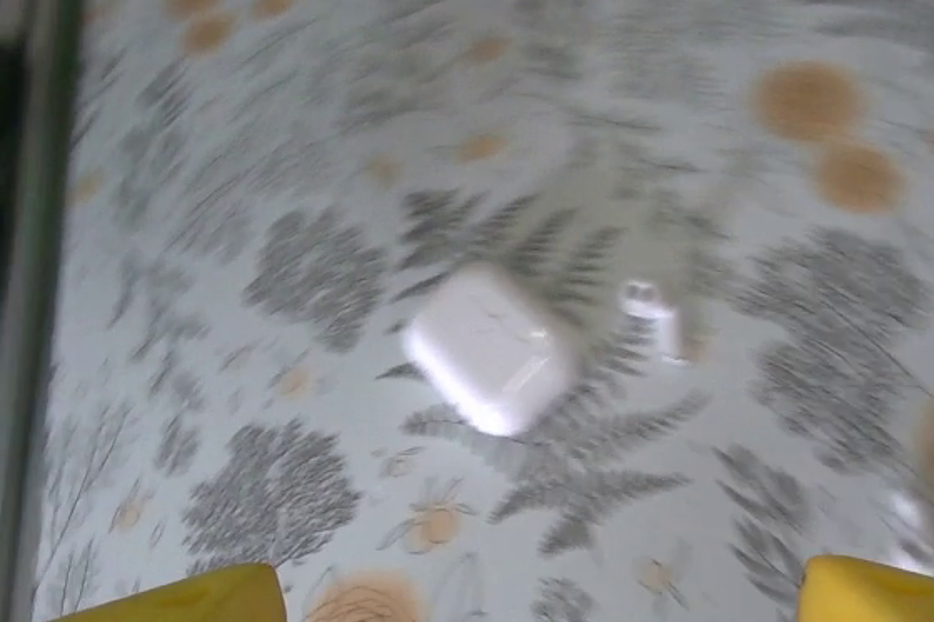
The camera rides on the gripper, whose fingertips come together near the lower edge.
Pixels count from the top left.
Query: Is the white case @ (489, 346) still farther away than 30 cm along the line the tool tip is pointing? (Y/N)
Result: N
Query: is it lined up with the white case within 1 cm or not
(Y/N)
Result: N
